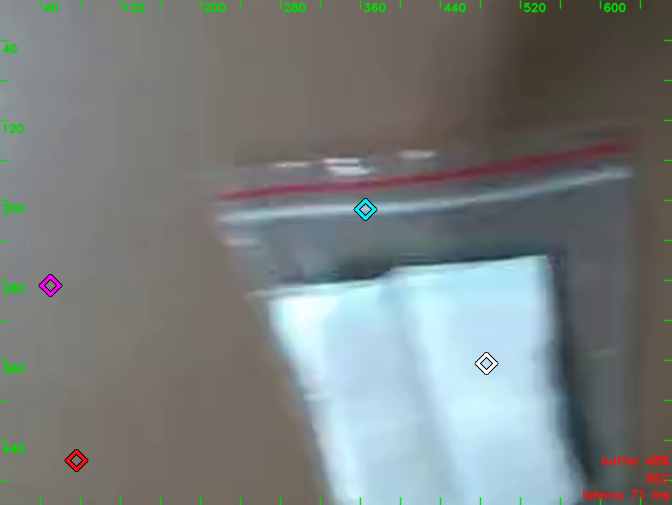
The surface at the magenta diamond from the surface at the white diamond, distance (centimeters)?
about 11.5 cm
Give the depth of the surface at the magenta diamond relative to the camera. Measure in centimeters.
about 22.2 cm
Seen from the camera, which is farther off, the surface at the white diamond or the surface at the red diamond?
the surface at the red diamond
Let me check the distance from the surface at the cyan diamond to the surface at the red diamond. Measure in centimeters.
about 13.5 cm
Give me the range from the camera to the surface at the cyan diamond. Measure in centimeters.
about 19.4 cm
